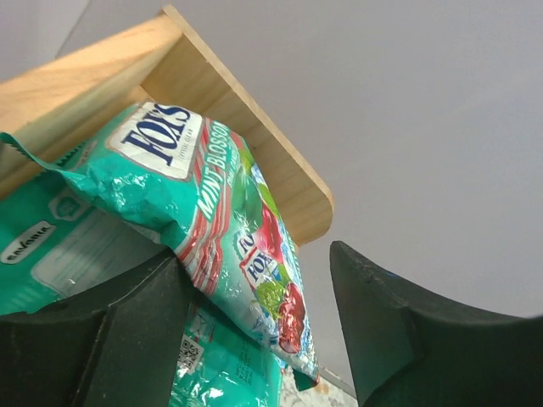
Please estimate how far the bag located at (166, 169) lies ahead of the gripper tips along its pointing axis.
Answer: Around 0.01 meters forward.
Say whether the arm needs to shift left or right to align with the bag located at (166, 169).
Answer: Left, no doubt.
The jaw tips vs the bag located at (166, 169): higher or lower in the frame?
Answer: The jaw tips are lower in the frame.
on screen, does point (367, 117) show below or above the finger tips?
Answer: Point (367, 117) appears above the finger tips in the frame.
